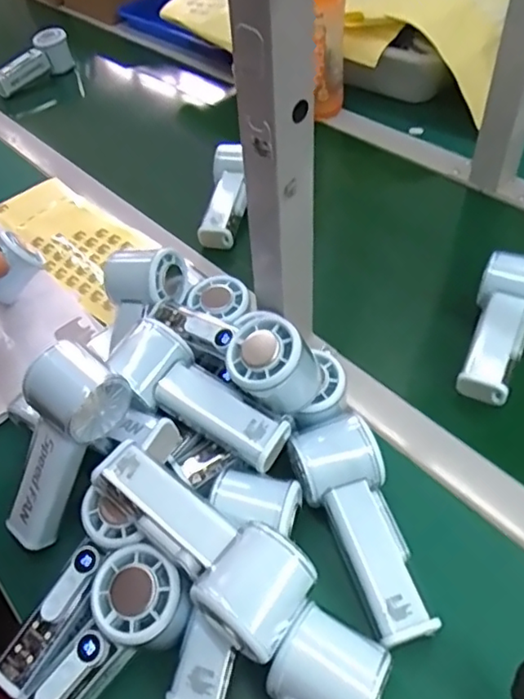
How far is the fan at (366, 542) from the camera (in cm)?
41.5
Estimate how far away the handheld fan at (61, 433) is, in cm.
43.2
